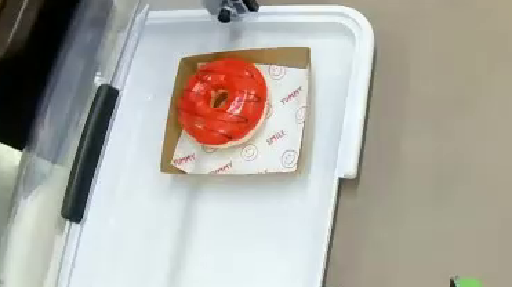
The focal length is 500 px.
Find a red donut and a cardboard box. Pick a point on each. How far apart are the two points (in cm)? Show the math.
Red donut: pixel (221, 105), depth ≈ 48.4 cm
Cardboard box: pixel (289, 57), depth ≈ 48.8 cm
Gap in the image plane ≈ 8.2 cm
Depth gap = 48.8 - 48.4 = 0.4 cm
Straight-line distance = sqrt(gap in the image plane^2 + depth gap^2) = sqrt(8.2^2 + 0.4^2) = 8.2 cm
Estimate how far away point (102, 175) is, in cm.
52.3
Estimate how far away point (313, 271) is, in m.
0.421
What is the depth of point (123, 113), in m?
0.538
